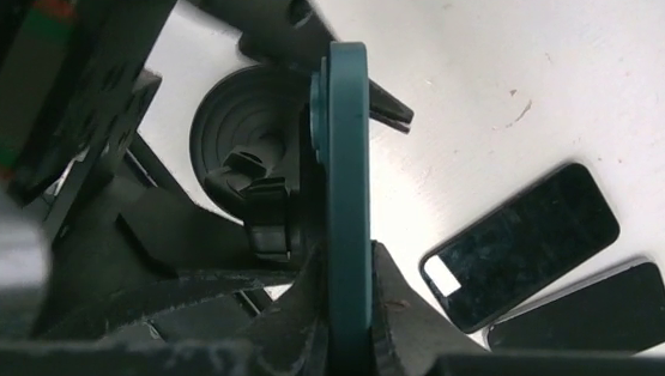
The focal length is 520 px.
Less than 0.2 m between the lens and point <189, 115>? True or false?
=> false
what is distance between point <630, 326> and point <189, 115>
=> ~0.371 m
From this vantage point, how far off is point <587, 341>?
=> ~0.393 m
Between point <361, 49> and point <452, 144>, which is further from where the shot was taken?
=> point <452, 144>
